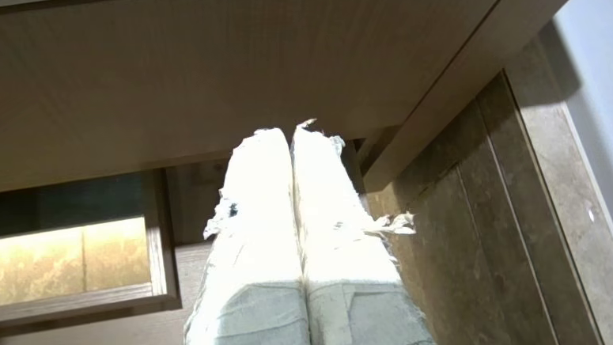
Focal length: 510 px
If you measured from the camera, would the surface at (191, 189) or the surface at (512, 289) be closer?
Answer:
The surface at (512, 289).
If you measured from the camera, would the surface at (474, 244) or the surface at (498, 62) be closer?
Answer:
The surface at (498, 62).
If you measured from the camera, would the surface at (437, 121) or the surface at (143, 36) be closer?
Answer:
The surface at (143, 36).
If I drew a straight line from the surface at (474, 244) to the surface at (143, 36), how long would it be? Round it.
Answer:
Approx. 47 centimeters.
